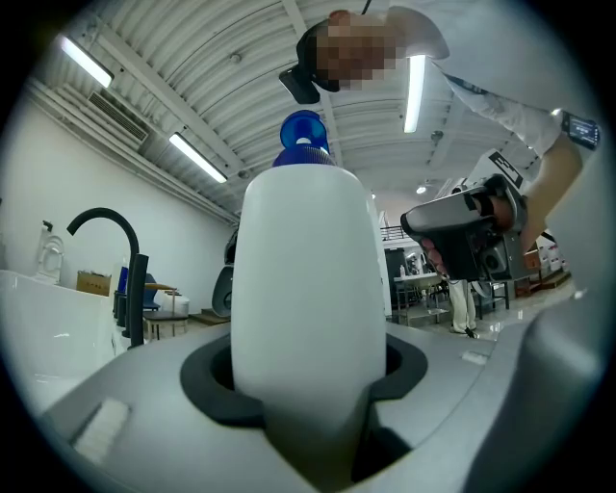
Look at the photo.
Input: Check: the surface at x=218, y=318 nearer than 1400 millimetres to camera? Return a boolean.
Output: false
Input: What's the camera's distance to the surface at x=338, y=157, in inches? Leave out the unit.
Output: 84.8
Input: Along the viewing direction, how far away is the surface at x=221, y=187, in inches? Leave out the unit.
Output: 112.3
